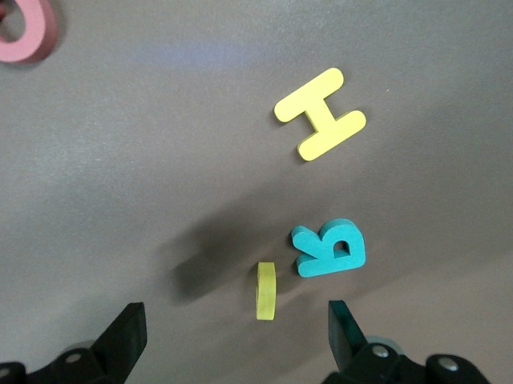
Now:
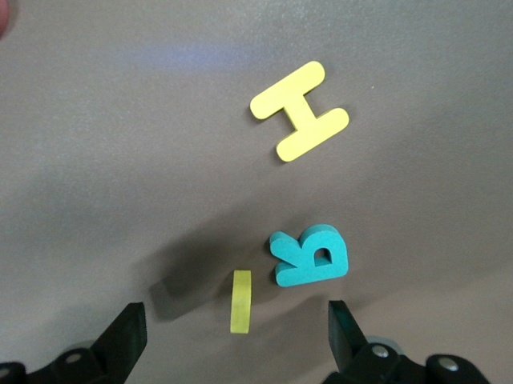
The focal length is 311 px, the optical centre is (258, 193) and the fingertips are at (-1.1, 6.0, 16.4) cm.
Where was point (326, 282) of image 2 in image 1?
[345, 273]
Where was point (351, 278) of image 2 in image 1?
[368, 268]
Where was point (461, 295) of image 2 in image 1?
[467, 284]
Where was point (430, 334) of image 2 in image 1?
[437, 323]
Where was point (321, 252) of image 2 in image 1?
[339, 244]
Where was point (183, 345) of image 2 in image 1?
[207, 329]
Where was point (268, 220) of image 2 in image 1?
[290, 215]
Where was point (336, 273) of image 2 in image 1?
[354, 264]
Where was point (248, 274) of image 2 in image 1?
[271, 266]
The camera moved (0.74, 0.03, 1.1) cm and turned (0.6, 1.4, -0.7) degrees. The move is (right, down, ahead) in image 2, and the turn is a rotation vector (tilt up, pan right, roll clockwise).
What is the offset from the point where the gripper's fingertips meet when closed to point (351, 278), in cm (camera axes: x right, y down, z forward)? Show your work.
Same point in image 1: (368, 268)
Lens distortion: small
Without the rotation = (368, 268) rotated by (-0.6, -1.4, 0.7) degrees = (359, 272)
Parallax in x = 359 - 351 = 8 px, too small to triangulate
Depth: about 15.6 cm
Right of the camera = (x - centre x) * depth / focal length = (351 - 258) * 15.6 / 311 = 4.7 cm
Down from the camera = (y - centre y) * depth / focal length = (278 - 193) * 15.6 / 311 = 4.3 cm
Offset = (right, down, depth) - fingertips = (4.7, 4.3, 15.6) - (-1.1, 6.0, 16.4) = (5.8, -1.7, -0.8) cm
If I closed now, would that point be between the fingertips? no
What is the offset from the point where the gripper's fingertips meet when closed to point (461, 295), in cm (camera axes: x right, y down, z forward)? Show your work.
Same point in image 1: (467, 284)
Lens distortion: small
Without the rotation = (467, 284) rotated by (-0.6, -1.4, 0.7) degrees = (456, 289)
Parallax in y = 289 - 295 = -6 px, too small to triangulate
Depth: about 16.3 cm
Right of the camera: about 10.8 cm
Down from the camera: about 5.4 cm
Offset = (right, down, depth) - fingertips = (10.8, 5.4, 16.3) - (-1.1, 6.0, 16.4) = (11.9, -0.6, -0.1) cm
If I closed now, would that point be between the fingertips? no
